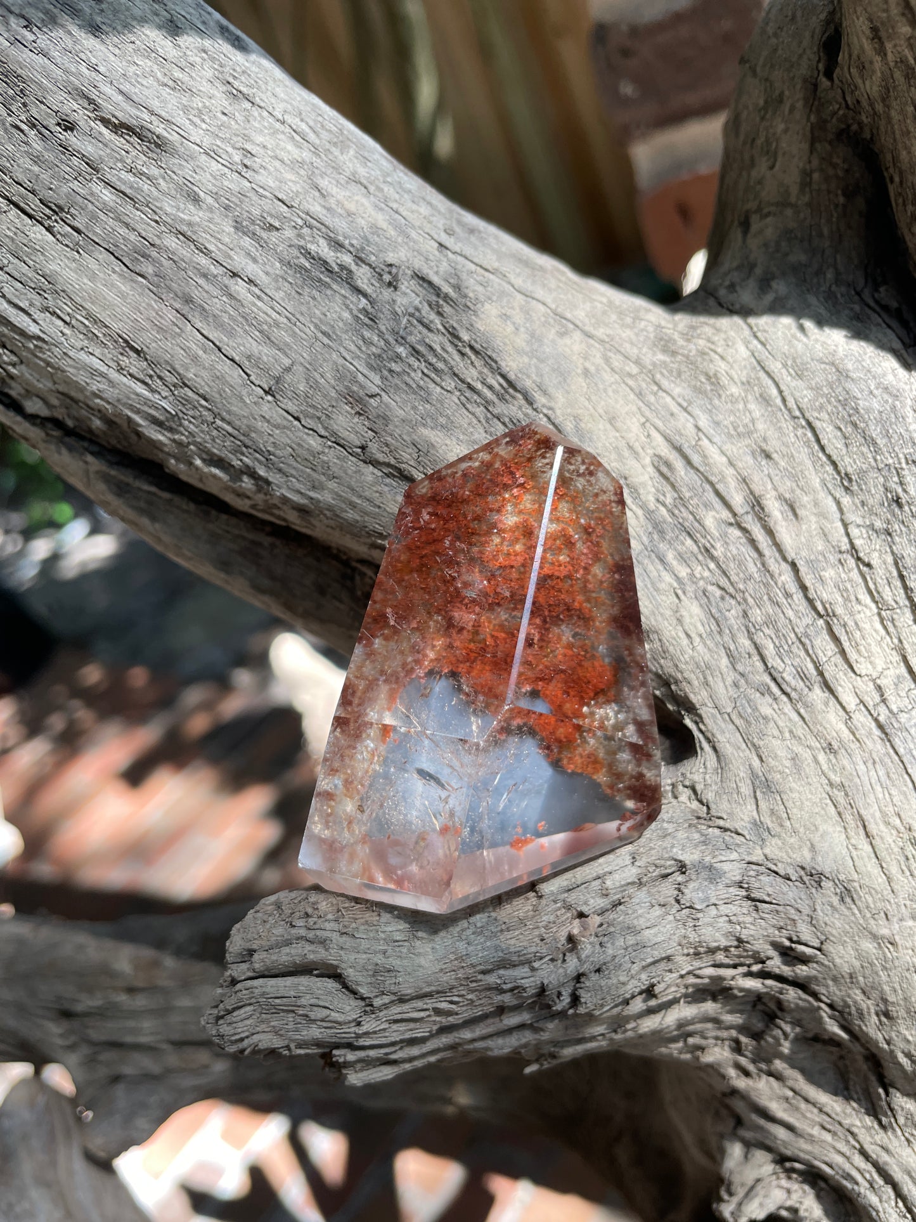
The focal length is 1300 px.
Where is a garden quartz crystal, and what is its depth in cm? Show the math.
Location: (490, 688)
Endpoints: (428, 908), (563, 439)
Size in the image = sqrt((563 - 428)^2 + (908 - 439)^2) = 488 px
Physical size: about 6.2 cm
Depth = focal length * physical size / size in the image = 1300 * 6.2 / 488 = 16.5 cm
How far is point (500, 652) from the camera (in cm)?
16.5
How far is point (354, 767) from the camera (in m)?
0.166
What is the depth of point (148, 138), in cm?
16.7
